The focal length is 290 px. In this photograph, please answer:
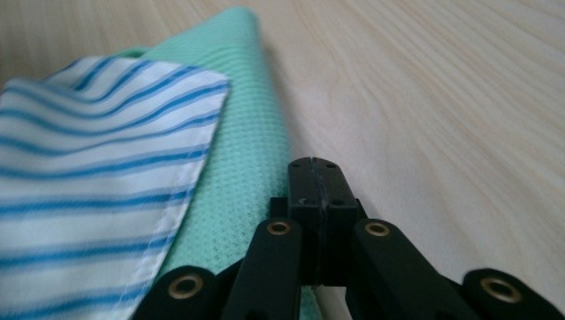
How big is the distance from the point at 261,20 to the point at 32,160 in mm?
138

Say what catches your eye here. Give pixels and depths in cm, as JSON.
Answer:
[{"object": "green cloth", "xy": [245, 160], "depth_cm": 8.9}]

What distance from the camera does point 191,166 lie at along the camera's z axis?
0.285 ft

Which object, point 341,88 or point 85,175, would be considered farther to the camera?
point 341,88

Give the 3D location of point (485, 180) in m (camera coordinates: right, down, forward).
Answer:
(0.085, 0.009, 0.120)

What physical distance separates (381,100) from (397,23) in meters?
0.056

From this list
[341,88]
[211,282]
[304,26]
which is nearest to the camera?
[211,282]

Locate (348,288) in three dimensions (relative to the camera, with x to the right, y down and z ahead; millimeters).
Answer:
(17, 33, 74)

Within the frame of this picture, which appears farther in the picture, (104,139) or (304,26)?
(304,26)

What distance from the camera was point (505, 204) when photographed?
0.377 ft

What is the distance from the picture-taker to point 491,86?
0.460 feet

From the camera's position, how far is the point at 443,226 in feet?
0.371

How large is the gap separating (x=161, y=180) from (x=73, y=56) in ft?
0.474

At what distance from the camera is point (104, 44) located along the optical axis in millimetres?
177

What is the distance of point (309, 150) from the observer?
133mm

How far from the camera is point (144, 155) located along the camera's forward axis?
0.090 meters

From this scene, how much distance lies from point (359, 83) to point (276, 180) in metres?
0.085

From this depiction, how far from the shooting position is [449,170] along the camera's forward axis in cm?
12.3
